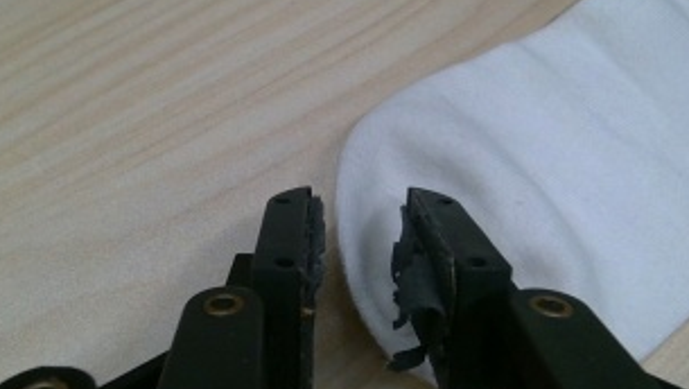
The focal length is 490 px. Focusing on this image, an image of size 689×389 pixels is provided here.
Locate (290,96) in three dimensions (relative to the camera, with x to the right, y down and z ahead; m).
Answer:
(-0.015, -0.026, 0.131)

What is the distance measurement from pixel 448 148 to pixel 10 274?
10.1cm

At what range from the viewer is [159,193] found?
11.5cm

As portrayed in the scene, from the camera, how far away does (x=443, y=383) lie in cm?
7.7

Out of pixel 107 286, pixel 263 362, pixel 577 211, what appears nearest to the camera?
pixel 263 362

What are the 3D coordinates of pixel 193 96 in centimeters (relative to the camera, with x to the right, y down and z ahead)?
(-4.0, -2.6, 12.8)

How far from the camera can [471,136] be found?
0.11 meters

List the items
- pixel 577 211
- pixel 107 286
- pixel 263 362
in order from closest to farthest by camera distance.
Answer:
pixel 263 362 < pixel 107 286 < pixel 577 211

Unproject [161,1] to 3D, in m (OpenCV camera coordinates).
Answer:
(-0.054, -0.056, 0.141)

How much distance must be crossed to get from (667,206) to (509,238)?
56 millimetres

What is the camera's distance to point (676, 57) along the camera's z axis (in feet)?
0.50

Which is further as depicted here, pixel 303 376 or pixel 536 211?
pixel 536 211

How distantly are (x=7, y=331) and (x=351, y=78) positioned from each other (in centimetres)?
10.2

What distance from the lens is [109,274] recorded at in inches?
4.17

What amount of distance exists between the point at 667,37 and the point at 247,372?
163 mm

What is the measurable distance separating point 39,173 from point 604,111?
0.15 m

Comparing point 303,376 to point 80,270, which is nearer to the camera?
point 303,376

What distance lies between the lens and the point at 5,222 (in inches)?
4.26

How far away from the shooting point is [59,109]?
0.12 metres

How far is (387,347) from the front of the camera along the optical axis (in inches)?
4.00

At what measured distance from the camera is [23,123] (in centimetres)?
11.9

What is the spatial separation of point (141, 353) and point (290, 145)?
0.06m

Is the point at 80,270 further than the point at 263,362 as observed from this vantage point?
Yes
